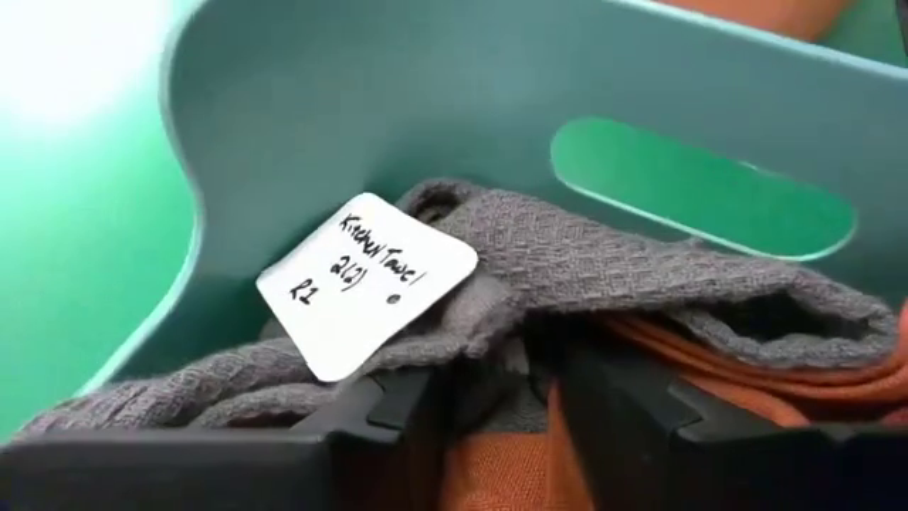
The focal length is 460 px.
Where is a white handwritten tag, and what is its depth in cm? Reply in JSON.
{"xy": [399, 263], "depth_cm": 8.7}
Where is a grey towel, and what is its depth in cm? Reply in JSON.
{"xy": [562, 264], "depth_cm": 8.4}
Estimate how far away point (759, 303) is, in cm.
8.3
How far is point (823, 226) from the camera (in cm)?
15.9
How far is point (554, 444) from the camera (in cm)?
8.9
